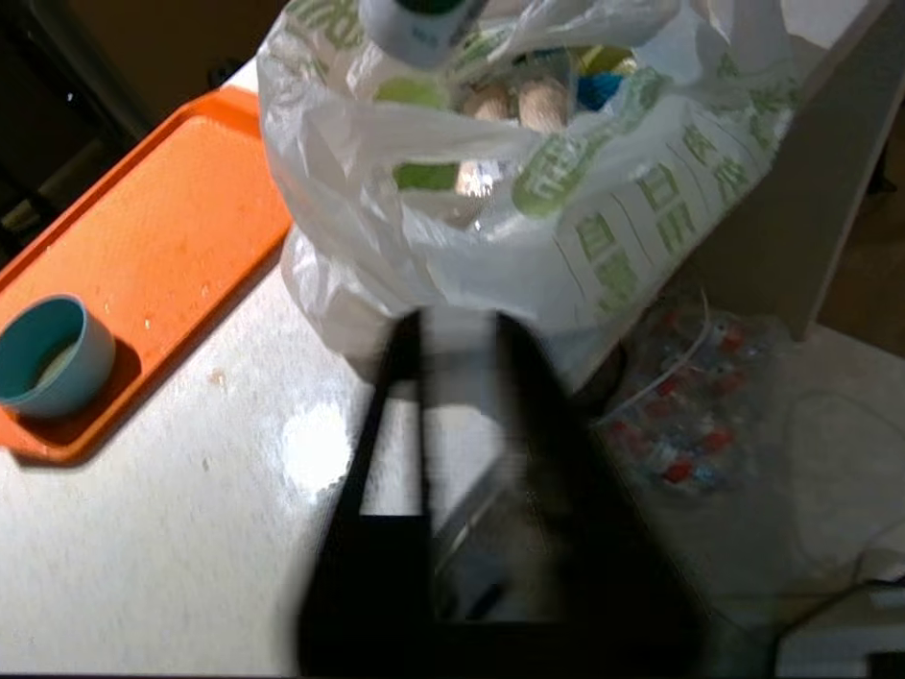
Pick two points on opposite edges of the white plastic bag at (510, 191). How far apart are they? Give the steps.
Actual size ≈ 29.9 cm
Edge pixels: (281, 191), (747, 191)
Size in the image = 747 - 281 = 466 px
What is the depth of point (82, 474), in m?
0.574
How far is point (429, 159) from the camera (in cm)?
42.9
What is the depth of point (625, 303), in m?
0.383
